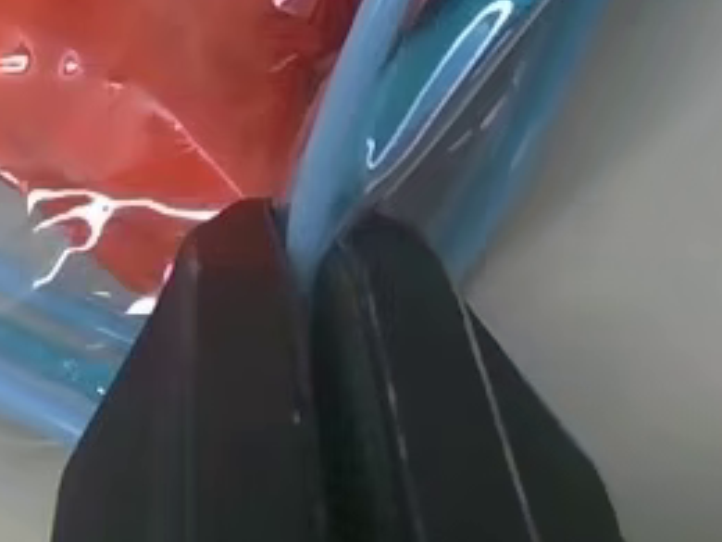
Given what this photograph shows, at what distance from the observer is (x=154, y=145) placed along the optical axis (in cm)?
10.6

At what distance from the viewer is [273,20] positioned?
0.322 ft

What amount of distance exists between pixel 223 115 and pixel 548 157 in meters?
0.031

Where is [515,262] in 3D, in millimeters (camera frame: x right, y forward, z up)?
(15, 110, 1)

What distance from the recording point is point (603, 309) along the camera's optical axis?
0.353ft

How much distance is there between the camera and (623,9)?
0.104m

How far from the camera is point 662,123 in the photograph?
10.4 cm

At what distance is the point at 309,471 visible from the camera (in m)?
0.064

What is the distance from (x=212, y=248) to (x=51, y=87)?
44mm

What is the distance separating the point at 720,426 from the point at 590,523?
0.144 feet

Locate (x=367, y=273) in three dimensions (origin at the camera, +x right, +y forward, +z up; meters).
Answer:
(0.000, 0.080, 0.000)

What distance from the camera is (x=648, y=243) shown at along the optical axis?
0.347ft

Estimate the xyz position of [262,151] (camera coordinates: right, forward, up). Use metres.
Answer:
(-0.009, 0.101, 0.011)

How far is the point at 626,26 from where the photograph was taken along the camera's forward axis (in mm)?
104

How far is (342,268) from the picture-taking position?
0.270 feet
